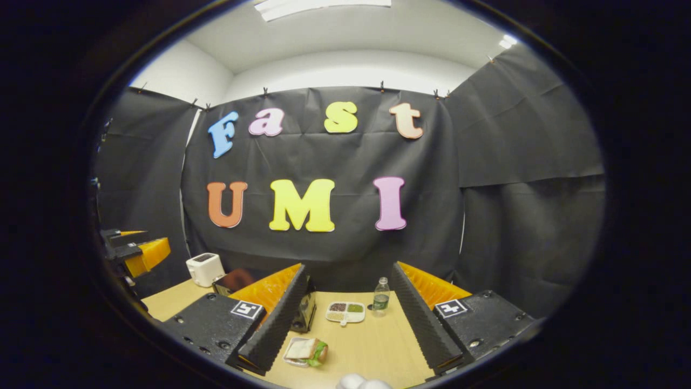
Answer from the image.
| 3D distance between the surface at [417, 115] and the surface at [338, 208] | 0.80 m. |
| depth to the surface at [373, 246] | 0.86 m. |
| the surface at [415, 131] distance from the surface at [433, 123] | 0.15 m. |
